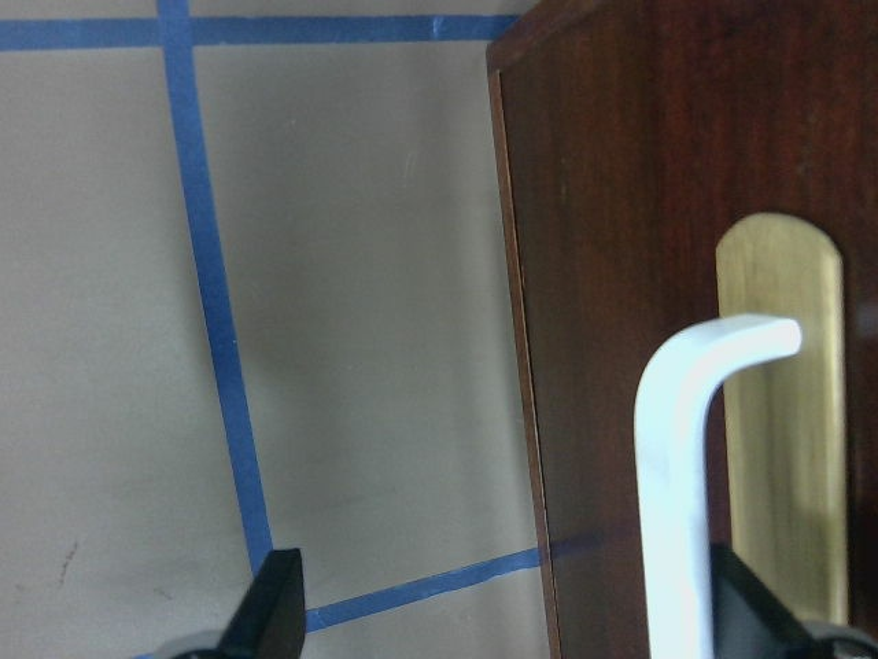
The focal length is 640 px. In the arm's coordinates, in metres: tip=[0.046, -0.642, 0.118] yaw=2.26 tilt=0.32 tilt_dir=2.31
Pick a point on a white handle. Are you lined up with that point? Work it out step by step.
White handle: at (687, 370)
Going straight down, the gripper lands at: (387, 442)
Error right in the image ≈ 0.027 m
Error up in the image ≈ 0.053 m
Image right, in the arm's axes = (cos(yaw), sin(yaw)) = (cos(2.26), sin(2.26)) = (-0.636, 0.772)
Image up, in the arm's axes = (-sin(yaw), cos(yaw)) = (-0.772, -0.636)
Move = error right · image right + error up · image up = 0.027 · (-0.636, 0.772) + 0.053 · (-0.772, -0.636) = (-0.058, -0.013) m
Goal = tip + move = (0.046, -0.642) + (-0.058, -0.013) = (-0.012, -0.655) m
Length of the move = √((-0.058)² + (-0.013)²) = 0.059 m
Lined up (within 0.02 m)? 0.059 ≥ 0.02, so no
